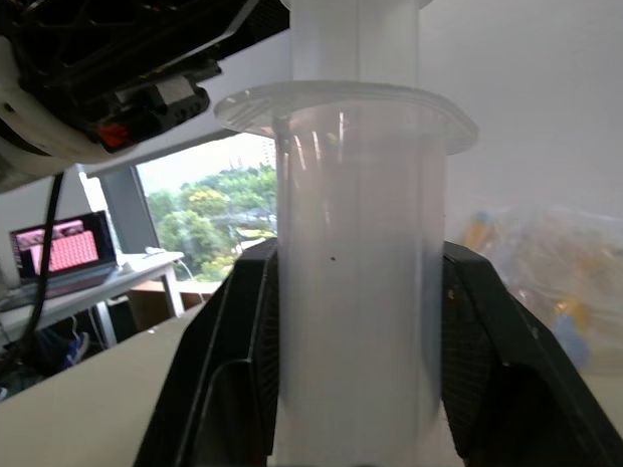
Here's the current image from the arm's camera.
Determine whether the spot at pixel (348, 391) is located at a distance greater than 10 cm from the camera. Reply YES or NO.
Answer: NO
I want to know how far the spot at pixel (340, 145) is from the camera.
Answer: Estimated at 7.6 cm.
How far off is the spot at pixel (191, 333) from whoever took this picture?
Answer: That's 6.5 cm.
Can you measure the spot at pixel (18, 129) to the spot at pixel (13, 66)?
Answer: That's roughly 3.4 cm.
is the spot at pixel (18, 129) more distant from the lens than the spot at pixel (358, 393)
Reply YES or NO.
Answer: YES
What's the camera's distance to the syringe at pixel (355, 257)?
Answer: 7.6 cm.
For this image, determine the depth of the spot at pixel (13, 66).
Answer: Somewhere near 11.6 cm.
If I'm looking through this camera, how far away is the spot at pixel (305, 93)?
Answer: Roughly 7.4 cm.
